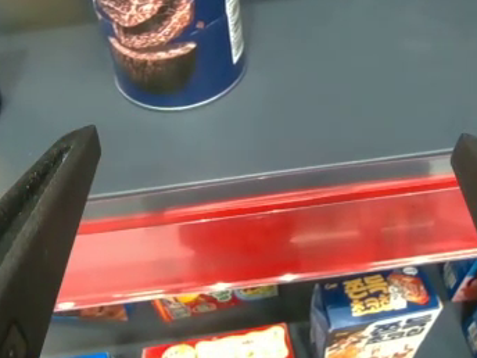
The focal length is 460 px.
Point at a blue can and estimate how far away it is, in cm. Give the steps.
Position in the image: (172, 14)
Opposite edges: (97, 15), (240, 8)
Span in pixels = sqrt((240 - 97)^2 + (15 - 8)^2) = 143 px
Actual span: about 6.1 cm
Distance = focal length * actual span / span in pixels = 460 * 6.1 / 143 = 19.6 cm
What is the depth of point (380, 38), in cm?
23.8
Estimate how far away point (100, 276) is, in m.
0.19
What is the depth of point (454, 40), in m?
0.23
